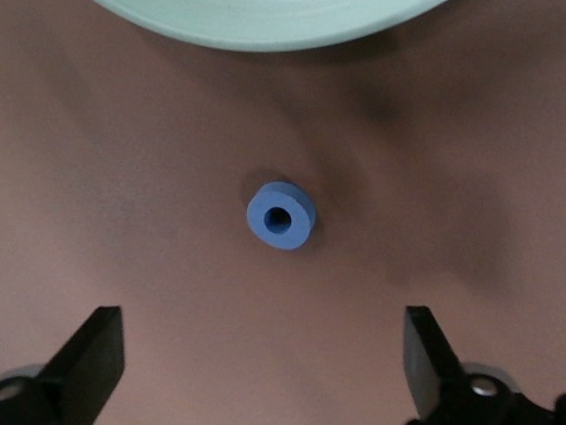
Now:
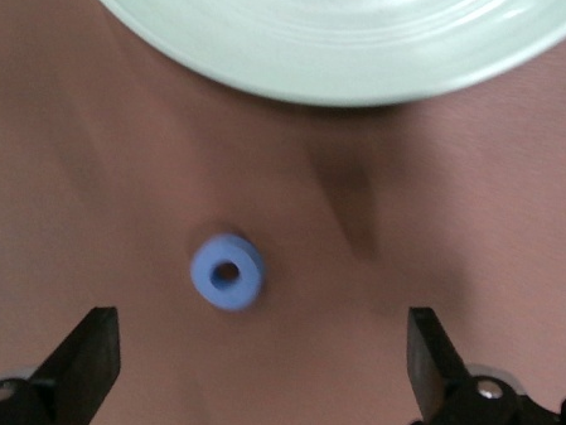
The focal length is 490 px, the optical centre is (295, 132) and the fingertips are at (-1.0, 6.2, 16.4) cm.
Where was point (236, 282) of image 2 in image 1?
[289, 225]
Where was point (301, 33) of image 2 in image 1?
out of view
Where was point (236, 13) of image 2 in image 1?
out of view
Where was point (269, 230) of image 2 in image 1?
[314, 169]
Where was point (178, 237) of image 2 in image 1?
[231, 191]
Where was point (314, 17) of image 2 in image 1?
out of view
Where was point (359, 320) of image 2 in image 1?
[415, 245]
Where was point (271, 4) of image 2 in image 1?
out of view
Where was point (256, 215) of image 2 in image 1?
[300, 158]
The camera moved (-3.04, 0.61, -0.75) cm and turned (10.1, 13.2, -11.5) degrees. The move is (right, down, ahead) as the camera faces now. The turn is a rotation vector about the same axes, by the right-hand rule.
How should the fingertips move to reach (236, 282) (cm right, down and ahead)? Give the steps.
Same point in image 1: (289, 225)
Lens distortion: small
Without the rotation = (289, 225) rotated by (-10.1, -13.2, 11.5) degrees = (141, 308)
Shift in x = 141 − 236 = -95 px
Pixels from centre = 141 − 295 = -154 px
Depth = (focal length × move right − pixels from centre × move ahead) ÷ shift = (490 × (-3.04) − (-154) × (-0.75)) ÷ (-95) = (-1489.6 − 115.5) ÷ (-95) = -1605.1 ÷ (-95) = 16.9 cm
Right of the camera = (x − centre x) × depth ÷ focal length = (236 − 295) × 16.9 ÷ 490 = -2.0 cm
Down from the camera = (y − centre y) × depth ÷ focal length = (282 − 132) × 16.9 ÷ 490 = 5.2 cm
Offset = (right, down, depth) − fingertips = (-2.0, 5.2, 16.9) − (-1.0, 6.2, 16.4) = (-1.0, -1.0, 0.5) cm
Between the fingers? maybe
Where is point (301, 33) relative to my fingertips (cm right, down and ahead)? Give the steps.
Same point in image 1: out of view, so can't triangulate
Depth by eye ≈ 14.9 cm
Right of the camera = (x − centre x) × depth ÷ focal length = (301 − 295) × 14.9 ÷ 490 = 0.2 cm
Down from the camera = (y − centre y) × depth ÷ focal length = (33 − 132) × 14.9 ÷ 490 = -3.0 cm
Offset = (right, down, depth) − fingertips = (0.2, -3.0, 14.9) − (-1.0, 6.2, 16.4) = (1.2, -9.2, -1.5) cm
Between the fingers? no
